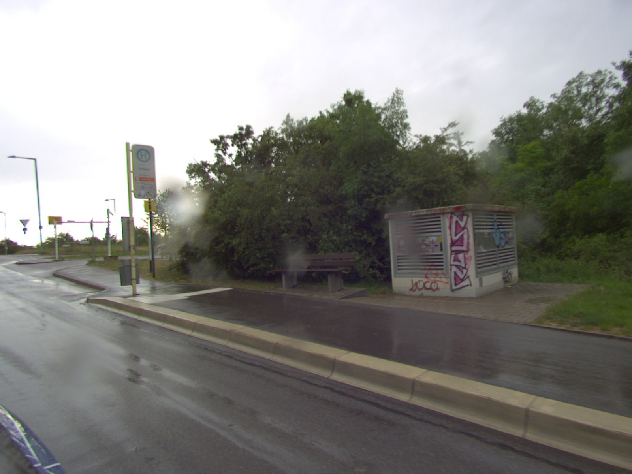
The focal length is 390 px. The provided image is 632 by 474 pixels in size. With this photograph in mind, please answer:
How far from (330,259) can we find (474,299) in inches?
143

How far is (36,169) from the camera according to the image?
3569 cm

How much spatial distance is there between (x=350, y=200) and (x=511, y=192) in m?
12.3

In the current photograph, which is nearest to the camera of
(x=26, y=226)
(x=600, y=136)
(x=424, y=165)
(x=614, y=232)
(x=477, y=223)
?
(x=477, y=223)

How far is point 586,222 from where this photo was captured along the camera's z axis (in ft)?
47.5

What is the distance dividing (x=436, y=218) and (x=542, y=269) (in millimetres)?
4670

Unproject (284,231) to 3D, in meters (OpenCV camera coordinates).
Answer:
(-0.80, -0.14, 10.15)

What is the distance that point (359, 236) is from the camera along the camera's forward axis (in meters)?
11.6

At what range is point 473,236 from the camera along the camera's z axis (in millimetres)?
7841

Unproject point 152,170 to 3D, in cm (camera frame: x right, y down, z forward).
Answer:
(-415, -164, 1022)

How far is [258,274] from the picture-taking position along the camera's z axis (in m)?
11.5

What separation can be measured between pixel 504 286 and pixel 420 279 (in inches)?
74.4

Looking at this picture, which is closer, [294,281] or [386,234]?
[294,281]

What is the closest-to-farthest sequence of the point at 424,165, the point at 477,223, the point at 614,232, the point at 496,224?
the point at 477,223, the point at 496,224, the point at 424,165, the point at 614,232

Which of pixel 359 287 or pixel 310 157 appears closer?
pixel 359 287

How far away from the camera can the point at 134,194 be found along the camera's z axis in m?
9.94

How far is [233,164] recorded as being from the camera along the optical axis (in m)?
15.4

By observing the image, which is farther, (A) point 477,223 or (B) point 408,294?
(B) point 408,294

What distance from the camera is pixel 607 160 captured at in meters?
18.0

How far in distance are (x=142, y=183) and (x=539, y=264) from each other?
11747mm

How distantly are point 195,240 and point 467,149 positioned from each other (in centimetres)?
947

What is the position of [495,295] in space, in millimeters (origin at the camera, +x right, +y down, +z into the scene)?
(3447, 1092, 7411)

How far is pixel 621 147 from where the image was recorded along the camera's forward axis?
634 inches
